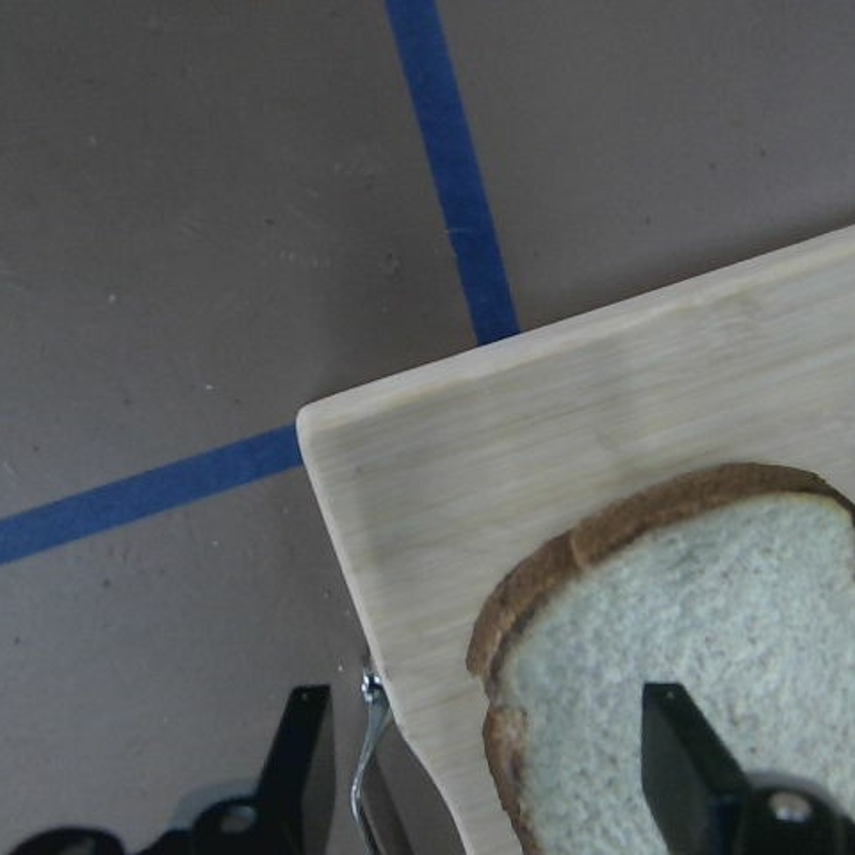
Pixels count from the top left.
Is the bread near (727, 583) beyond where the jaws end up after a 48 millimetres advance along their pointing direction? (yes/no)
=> No
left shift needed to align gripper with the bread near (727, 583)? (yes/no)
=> No
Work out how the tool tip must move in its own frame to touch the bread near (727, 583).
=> Right 54 millimetres, up 21 millimetres, forward 23 millimetres
